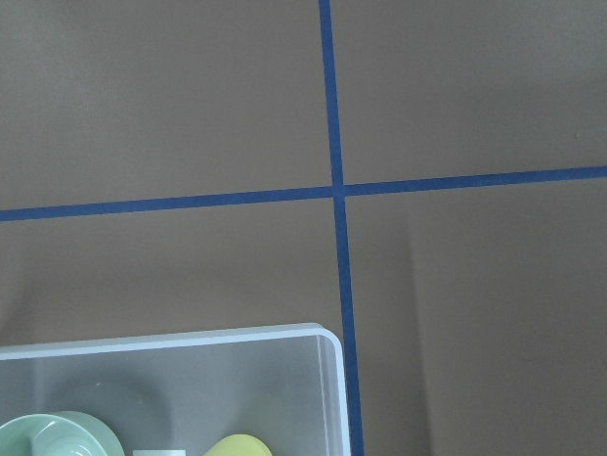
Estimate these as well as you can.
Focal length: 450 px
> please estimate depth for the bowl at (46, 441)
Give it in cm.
38.6 cm
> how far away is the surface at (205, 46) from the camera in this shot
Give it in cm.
41.2 cm
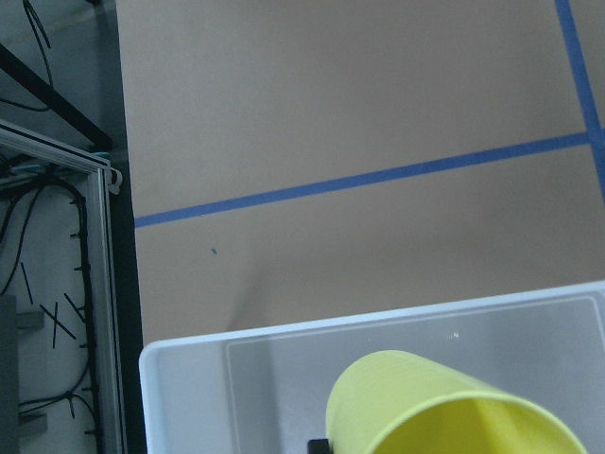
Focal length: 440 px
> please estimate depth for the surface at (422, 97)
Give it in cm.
36.7 cm
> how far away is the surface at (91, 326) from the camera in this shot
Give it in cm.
126.1 cm
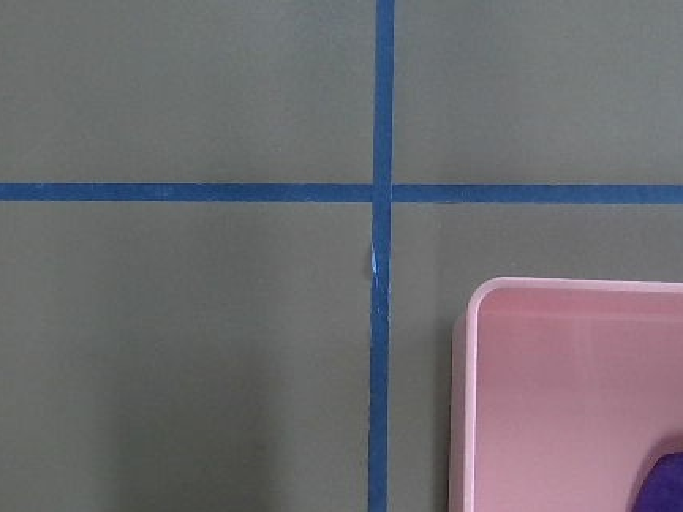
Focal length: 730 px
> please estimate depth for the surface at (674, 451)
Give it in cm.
38.4 cm
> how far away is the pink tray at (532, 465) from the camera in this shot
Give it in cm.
38.4 cm
